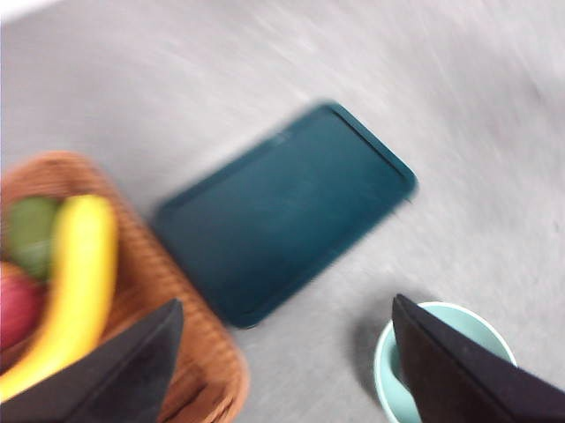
[request] So how far is the yellow banana located at column 85, row 251 from the wicker basket located at column 207, row 392?
[reply] 6.2 in
[request] Estimate the actual length of the green fruit.
[reply] 2.6 in
